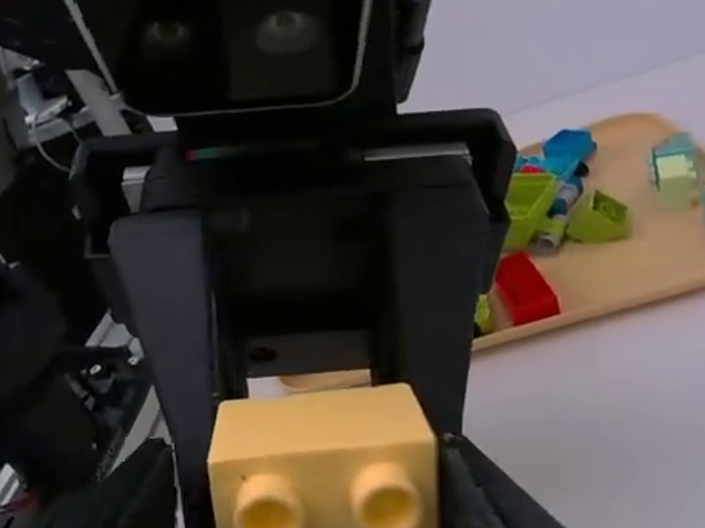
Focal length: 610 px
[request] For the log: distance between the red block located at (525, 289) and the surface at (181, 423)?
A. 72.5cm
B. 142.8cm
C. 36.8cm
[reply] C
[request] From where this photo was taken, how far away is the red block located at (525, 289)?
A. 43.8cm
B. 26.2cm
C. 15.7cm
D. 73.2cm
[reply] A
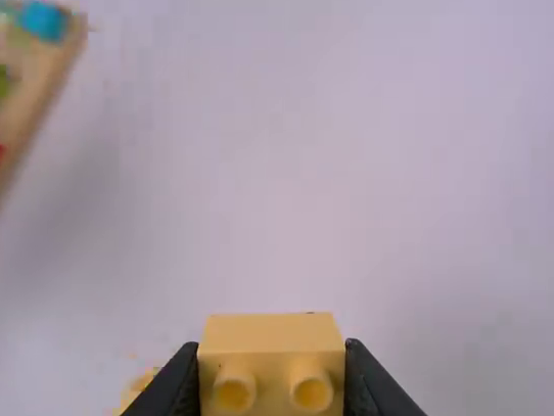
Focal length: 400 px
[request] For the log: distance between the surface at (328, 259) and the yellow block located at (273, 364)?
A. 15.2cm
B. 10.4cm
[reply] A
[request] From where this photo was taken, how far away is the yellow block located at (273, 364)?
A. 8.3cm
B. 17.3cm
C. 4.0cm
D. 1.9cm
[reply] A
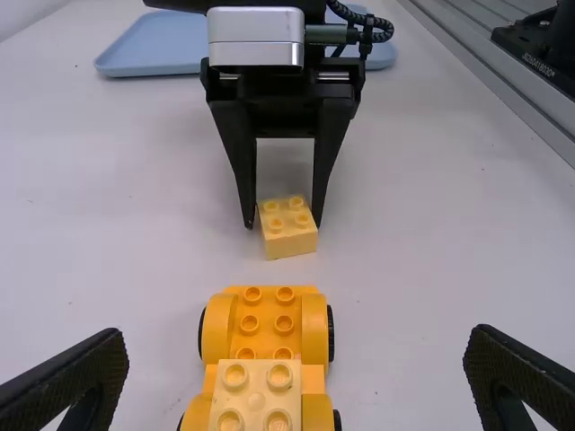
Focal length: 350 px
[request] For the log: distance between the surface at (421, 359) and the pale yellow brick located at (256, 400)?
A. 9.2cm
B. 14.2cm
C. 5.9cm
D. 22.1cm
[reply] A
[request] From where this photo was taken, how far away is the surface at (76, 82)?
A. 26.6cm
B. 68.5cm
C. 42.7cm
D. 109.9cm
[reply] C
